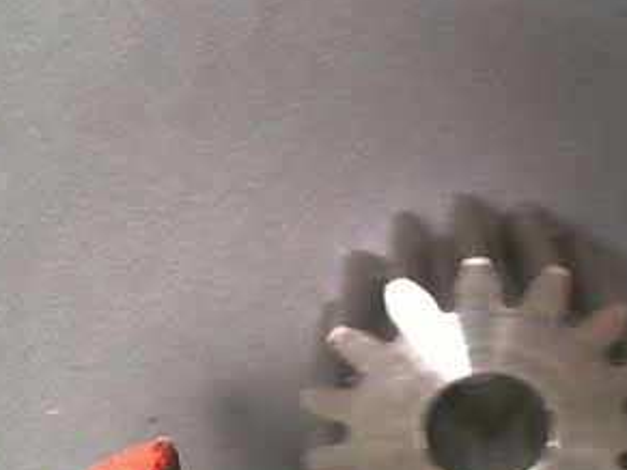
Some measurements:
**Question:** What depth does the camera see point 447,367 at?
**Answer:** About 96 millimetres.

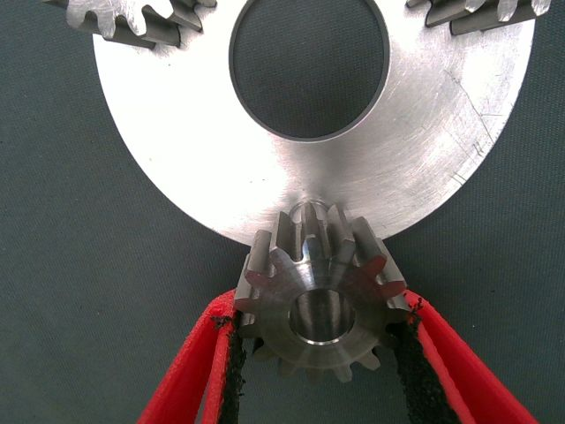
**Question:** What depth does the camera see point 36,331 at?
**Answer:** About 157 millimetres.

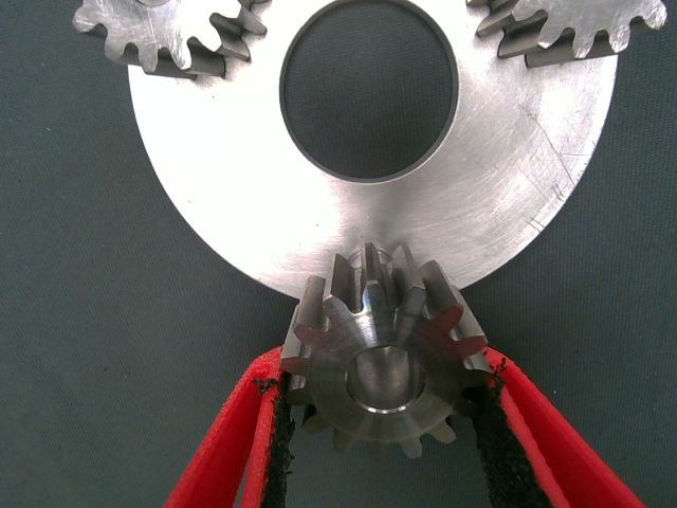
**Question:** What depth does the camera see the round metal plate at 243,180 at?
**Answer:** About 123 millimetres.

